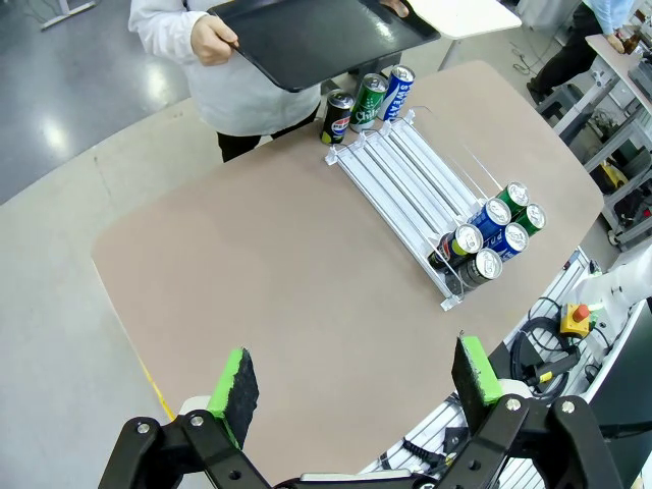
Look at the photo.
The distance from the camera to the spot at pixel 72,47 is 6 ft.
The camera is separated from the spot at pixel 57,257 by 4 ft.
